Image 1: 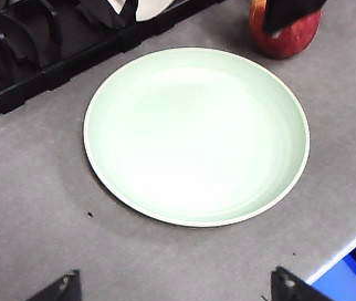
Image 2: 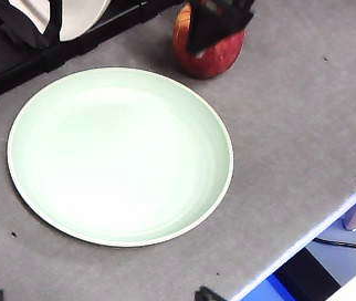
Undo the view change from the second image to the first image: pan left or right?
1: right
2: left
1
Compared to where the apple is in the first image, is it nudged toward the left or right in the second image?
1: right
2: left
2
